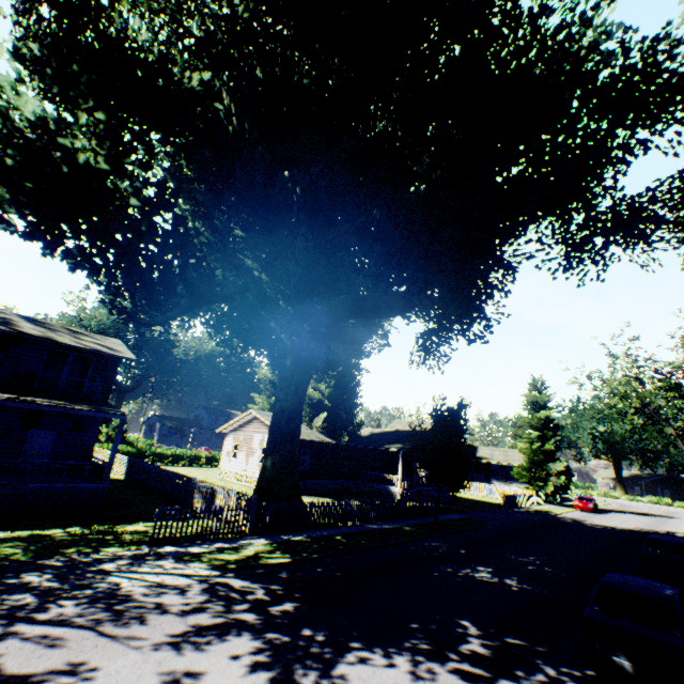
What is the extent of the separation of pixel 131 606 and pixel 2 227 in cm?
1335

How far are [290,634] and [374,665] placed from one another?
1.90 meters

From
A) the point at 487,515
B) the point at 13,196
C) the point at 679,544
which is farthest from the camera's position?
the point at 487,515

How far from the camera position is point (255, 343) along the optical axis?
22500mm

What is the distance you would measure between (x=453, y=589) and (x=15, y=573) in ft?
40.3

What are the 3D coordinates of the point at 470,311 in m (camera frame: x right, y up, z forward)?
(8.84, 2.09, 23.48)

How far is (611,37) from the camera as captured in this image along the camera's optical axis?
15773mm

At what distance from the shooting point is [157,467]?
75.5 feet

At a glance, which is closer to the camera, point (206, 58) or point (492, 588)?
point (492, 588)

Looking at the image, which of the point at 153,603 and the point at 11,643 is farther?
the point at 153,603

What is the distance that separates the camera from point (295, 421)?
1817cm

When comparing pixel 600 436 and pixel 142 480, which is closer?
pixel 142 480

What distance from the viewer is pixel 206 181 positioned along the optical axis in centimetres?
1164

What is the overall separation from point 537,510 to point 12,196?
43011mm

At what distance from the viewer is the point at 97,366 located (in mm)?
21250

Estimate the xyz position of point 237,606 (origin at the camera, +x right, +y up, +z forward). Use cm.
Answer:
(-253, -643, 831)

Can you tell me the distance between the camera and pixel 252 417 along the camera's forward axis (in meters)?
33.3

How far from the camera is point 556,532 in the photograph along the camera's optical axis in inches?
903

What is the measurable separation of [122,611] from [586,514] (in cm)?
4299

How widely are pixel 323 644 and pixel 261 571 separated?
431 centimetres

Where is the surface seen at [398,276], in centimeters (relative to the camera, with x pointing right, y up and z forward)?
(296, 347, 1806)

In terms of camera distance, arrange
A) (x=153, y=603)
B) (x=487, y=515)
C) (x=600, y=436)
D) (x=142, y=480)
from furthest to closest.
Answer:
1. (x=600, y=436)
2. (x=487, y=515)
3. (x=142, y=480)
4. (x=153, y=603)

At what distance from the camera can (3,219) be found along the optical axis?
854 centimetres
